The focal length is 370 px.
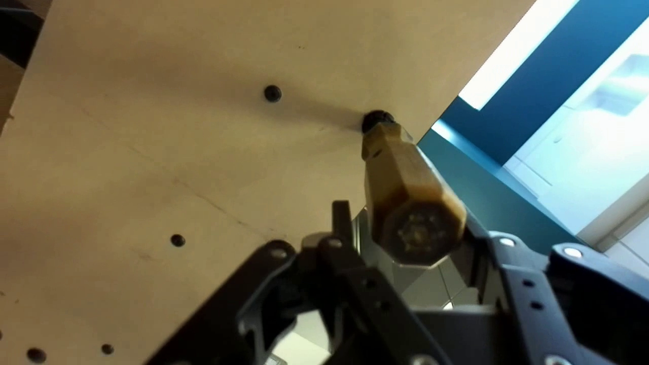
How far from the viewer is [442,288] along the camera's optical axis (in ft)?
9.095

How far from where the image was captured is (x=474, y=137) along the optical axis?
2814mm

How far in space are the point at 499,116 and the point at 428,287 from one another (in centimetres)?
140.6

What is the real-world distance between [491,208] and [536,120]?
3.533ft

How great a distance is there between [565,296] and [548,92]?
305.5 centimetres

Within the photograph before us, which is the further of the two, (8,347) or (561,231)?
(561,231)

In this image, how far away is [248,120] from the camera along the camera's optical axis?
300mm

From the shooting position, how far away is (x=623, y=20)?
250.3 cm

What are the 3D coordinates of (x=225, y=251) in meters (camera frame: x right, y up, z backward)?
(-0.095, -0.063, -0.345)

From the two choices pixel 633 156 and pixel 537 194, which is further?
pixel 537 194

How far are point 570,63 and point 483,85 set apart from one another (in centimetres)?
59.0

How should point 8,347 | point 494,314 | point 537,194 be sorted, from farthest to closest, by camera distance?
1. point 537,194
2. point 8,347
3. point 494,314

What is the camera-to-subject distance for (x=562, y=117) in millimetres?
2646

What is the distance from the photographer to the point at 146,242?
0.344 m

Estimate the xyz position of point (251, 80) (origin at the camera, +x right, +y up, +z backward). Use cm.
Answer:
(-5.9, 8.0, -28.9)

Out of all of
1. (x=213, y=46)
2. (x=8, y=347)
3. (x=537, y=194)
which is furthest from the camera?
(x=537, y=194)

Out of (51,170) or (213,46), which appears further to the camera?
(51,170)

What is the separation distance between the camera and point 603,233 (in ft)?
6.890

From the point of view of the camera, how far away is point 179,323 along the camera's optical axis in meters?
0.379

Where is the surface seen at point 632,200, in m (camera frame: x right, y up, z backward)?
(1.648, -0.093, -2.019)

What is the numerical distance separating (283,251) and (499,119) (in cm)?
298.3

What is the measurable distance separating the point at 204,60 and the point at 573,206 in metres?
2.477

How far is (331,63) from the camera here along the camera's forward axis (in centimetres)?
28.4
